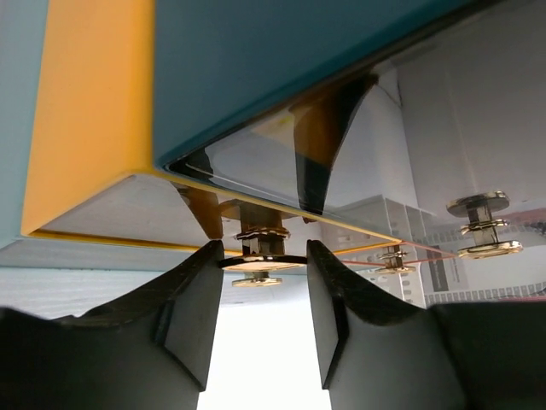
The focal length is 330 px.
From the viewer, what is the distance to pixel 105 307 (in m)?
0.08

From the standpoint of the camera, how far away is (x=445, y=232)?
0.19m

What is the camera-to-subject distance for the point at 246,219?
11.7 centimetres

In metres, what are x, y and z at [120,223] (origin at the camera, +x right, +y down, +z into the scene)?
(-0.048, 0.004, 0.104)

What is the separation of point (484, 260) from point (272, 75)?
479mm

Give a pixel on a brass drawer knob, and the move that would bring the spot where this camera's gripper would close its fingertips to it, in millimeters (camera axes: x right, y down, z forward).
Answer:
[260,263], offset (0, 5, -17)

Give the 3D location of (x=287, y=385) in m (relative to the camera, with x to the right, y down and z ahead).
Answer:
(0.011, 0.166, 0.313)

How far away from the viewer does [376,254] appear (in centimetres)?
24.2

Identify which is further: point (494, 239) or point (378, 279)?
point (378, 279)

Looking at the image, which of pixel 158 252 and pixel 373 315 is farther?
pixel 158 252

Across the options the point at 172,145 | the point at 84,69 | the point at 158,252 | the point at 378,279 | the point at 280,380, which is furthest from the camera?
the point at 378,279

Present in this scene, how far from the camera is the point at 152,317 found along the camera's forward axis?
67 mm

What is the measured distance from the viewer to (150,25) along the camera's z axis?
69 millimetres

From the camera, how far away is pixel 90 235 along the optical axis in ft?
0.38

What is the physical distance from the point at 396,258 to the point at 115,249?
0.20 metres

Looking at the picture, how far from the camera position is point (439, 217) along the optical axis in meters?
0.15

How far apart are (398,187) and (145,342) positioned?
7.9 centimetres
